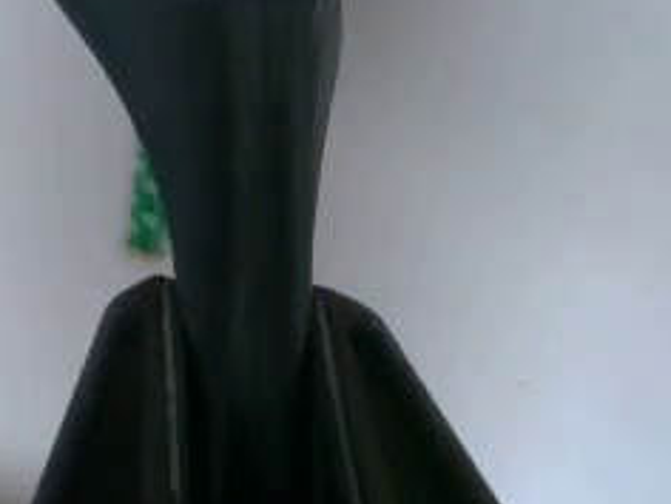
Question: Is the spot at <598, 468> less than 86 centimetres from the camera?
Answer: yes

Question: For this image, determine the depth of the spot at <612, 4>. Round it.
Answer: about 35 centimetres

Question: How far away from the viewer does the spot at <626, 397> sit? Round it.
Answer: about 35 centimetres

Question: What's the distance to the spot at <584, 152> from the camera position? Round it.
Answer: about 35 centimetres

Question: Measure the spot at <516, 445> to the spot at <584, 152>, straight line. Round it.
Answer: about 11 centimetres

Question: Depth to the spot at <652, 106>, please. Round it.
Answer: about 35 centimetres

